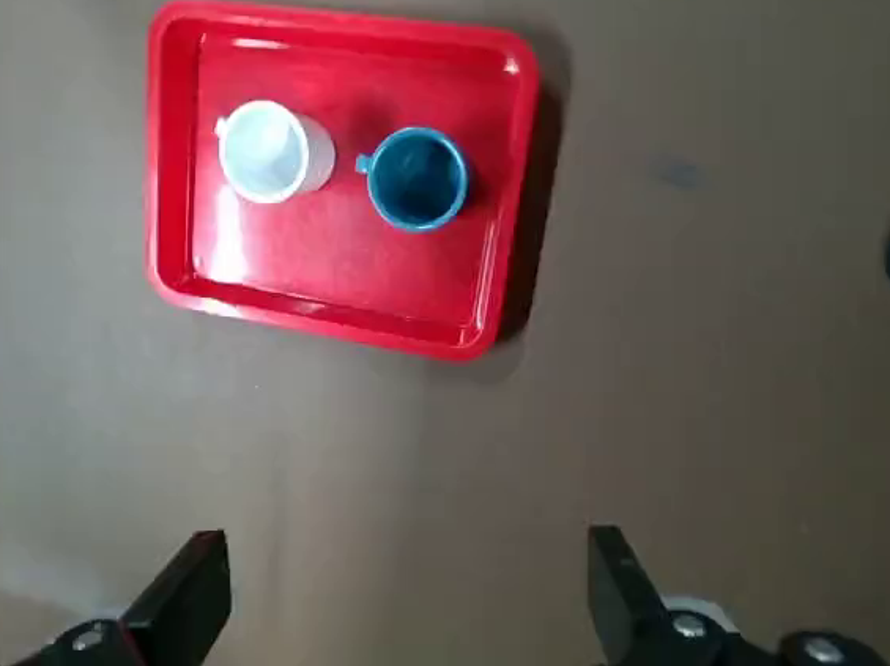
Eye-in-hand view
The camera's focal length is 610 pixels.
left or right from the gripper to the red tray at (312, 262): left
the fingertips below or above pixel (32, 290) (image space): below
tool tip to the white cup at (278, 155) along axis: 38.1 cm
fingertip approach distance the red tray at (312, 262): 41.5 cm
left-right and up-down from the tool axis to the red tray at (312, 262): left 11.6 cm; up 5.9 cm
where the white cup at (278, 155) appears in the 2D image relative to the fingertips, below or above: above
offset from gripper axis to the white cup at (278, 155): left 13.6 cm; up 15.1 cm
